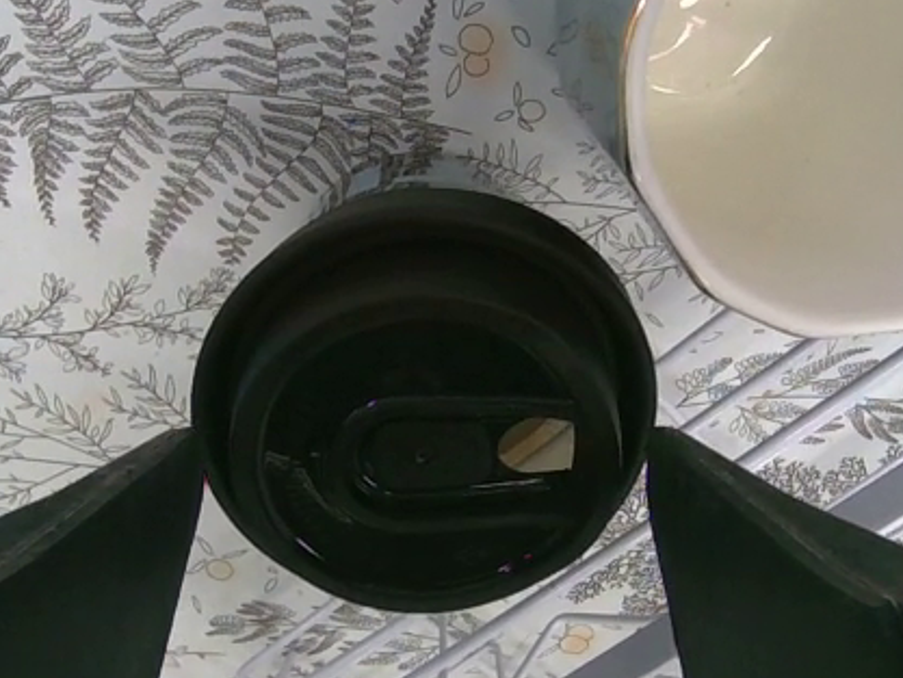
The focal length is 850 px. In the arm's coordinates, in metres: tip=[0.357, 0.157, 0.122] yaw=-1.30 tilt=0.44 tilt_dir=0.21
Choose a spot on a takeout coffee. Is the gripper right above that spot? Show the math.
Takeout coffee: pixel (427, 330)
Spot straight below the gripper: (421, 439)
Error right in the picture: about 0.001 m
Error up in the picture: about 0.020 m
Picture right, in the arm's axes = (cos(yaw), sin(yaw)) = (cos(-1.30), sin(-1.30)) = (0.267, -0.964)
Picture up, in the arm's axes = (-sin(yaw), cos(yaw)) = (0.964, 0.267)
Move = error right * picture right + error up * picture up = 0.001 * (0.267, -0.964) + 0.020 * (0.964, 0.267) = (0.020, 0.004) m
New position = tip + move = (0.357, 0.157) + (0.020, 0.004) = (0.377, 0.161) m
Distance to move = sqrt(0.020^2 + 0.004^2) = 0.02040 m
Lined up (within 0.02 m)? 0.02040 >= 0.02, so no
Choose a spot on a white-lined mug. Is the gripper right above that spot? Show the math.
White-lined mug: pixel (886, 48)
Spot straight below the gripper: (421, 439)
Error right in the picture: about 0.092 m
Error up in the picture: about 0.063 m
Picture right, in the arm's axes = (cos(yaw), sin(yaw)) = (cos(-1.30), sin(-1.30)) = (0.267, -0.964)
Picture up, in the arm's axes = (-sin(yaw), cos(yaw)) = (0.964, 0.267)
Move = error right * picture right + error up * picture up = 0.092 * (0.267, -0.964) + 0.063 * (0.964, 0.267) = (0.085, -0.072) m
New position = tip + move = (0.357, 0.157) + (0.085, -0.072) = (0.442, 0.085) m
Distance to move = sqrt(0.085^2 + (-0.072)^2) = 0.111 m
Lined up (within 0.02 m)? 0.111 >= 0.02, so no
